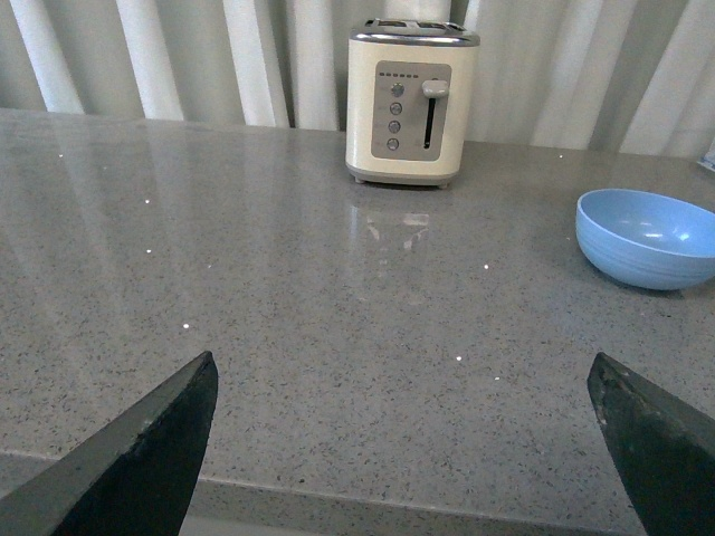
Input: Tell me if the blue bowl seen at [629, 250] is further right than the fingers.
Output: Yes
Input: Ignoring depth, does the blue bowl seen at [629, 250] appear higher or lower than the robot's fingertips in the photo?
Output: Higher
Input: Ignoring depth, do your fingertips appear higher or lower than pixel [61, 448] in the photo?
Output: Higher
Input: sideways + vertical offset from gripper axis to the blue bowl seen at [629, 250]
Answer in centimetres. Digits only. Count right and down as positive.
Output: [21.2, 9.3]
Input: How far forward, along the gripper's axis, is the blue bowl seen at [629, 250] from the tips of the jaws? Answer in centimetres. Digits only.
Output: 24.2
